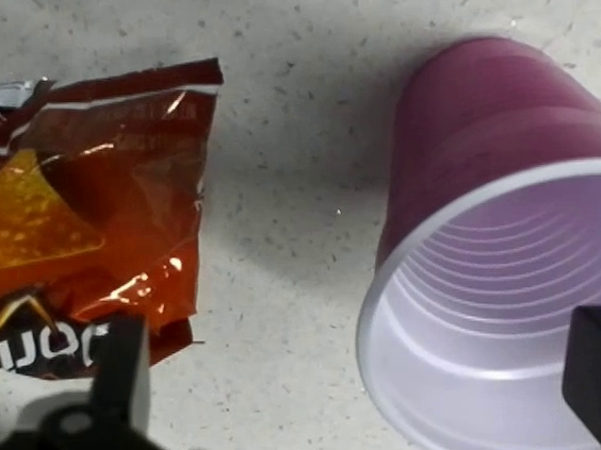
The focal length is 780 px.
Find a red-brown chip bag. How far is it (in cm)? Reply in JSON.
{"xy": [36, 176], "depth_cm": 23.4}
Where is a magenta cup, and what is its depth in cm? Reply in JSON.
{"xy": [529, 147], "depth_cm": 16.6}
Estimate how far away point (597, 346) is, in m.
0.147
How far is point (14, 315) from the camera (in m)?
0.264
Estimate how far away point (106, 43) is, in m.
0.267
